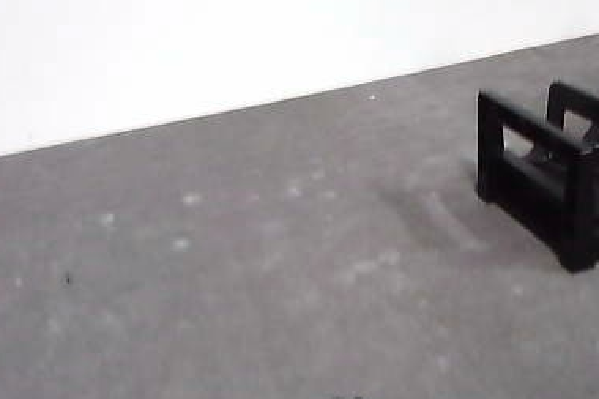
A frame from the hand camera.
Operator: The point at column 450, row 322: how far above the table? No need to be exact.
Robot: approximately 0 cm
